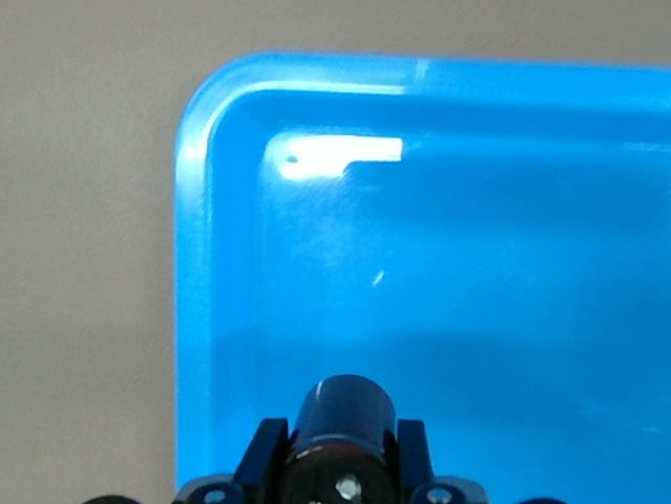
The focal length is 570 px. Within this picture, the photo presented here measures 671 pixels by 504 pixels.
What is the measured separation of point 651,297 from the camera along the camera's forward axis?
0.718 ft

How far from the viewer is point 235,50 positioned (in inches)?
9.10

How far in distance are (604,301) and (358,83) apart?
130 millimetres

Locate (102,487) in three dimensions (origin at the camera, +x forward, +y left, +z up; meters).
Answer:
(0.270, 0.108, -0.109)

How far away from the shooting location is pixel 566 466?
0.234 m

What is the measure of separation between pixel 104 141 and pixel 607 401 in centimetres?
23.6

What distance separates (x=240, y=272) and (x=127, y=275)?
0.055 metres

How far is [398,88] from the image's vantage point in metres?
0.194

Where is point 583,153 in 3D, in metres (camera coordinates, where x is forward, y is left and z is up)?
(0.215, -0.097, 0.038)

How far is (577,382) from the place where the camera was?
228mm

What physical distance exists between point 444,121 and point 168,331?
147mm

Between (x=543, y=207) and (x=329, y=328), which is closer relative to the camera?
(x=543, y=207)

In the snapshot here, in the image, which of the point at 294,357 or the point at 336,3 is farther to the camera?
the point at 294,357

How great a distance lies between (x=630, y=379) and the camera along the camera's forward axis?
0.737ft

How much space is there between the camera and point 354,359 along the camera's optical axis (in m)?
0.242

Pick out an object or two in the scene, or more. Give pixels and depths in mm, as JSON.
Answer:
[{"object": "blue tray", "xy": [201, 193], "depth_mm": 212}, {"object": "capacitor", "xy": [344, 415], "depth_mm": 149}]

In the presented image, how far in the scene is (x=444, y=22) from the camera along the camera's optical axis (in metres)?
0.217
